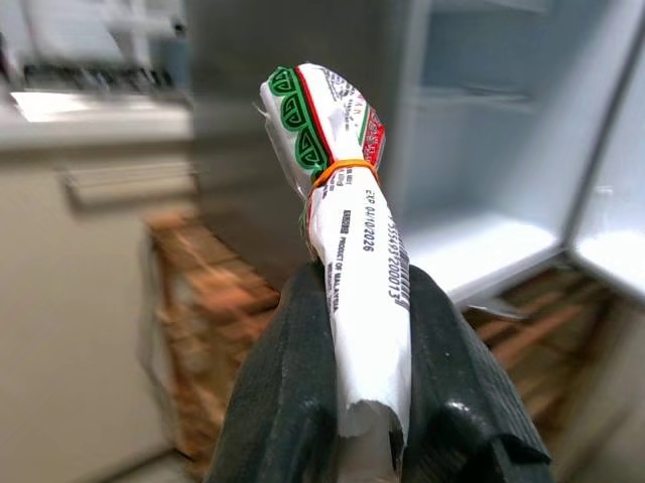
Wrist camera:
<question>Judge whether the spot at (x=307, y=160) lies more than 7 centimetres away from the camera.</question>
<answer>Yes</answer>
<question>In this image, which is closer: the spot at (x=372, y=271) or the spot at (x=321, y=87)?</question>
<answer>The spot at (x=372, y=271)</answer>
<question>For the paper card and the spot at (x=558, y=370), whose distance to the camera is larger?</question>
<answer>Can't see any paper card</answer>
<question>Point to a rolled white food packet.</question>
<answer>(x=348, y=231)</answer>
